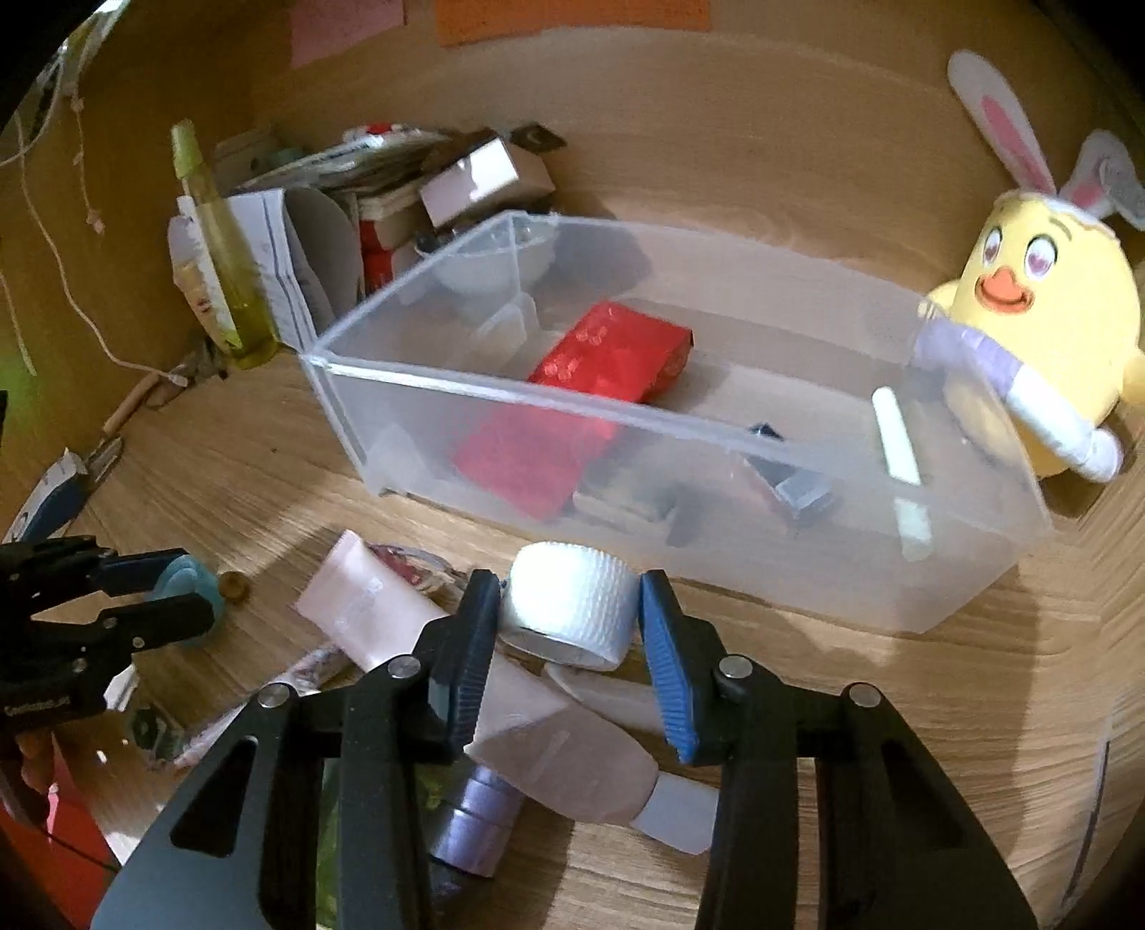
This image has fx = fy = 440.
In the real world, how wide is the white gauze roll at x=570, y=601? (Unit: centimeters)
~3.5 centimeters

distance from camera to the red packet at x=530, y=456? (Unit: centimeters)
~13.3 centimeters

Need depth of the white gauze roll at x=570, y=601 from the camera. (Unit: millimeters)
~103 millimeters

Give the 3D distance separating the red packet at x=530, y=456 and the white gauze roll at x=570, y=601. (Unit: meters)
~0.048 meters

